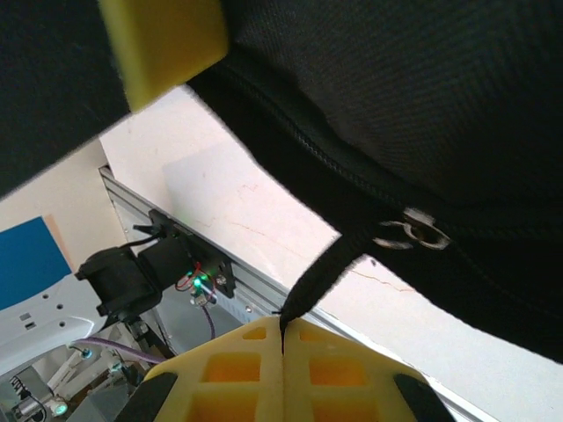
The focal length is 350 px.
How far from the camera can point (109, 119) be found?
6.9cm

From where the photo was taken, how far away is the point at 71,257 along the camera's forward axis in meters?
0.692

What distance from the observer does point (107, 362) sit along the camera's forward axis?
1.239 metres

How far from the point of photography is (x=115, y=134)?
0.524 meters

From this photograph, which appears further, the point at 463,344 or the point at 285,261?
the point at 285,261

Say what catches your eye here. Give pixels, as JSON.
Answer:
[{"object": "small metal ring", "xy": [420, 233]}, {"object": "thin black pull strap", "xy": [320, 272]}]

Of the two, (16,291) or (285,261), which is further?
(16,291)

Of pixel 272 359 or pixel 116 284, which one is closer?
pixel 272 359

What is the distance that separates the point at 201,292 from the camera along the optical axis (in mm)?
501

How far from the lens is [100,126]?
0.225 feet

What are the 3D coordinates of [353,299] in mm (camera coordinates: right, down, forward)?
(60, 72, 283)

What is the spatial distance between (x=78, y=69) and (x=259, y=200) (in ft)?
0.840

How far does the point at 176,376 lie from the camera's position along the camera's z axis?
0.062 meters

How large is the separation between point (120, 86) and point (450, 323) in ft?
0.755

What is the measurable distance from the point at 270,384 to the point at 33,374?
1007 millimetres

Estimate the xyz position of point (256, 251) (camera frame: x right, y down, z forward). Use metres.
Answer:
(-0.025, 0.043, 0.365)

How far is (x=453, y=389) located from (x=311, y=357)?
0.234 m

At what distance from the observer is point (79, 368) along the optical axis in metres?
1.187
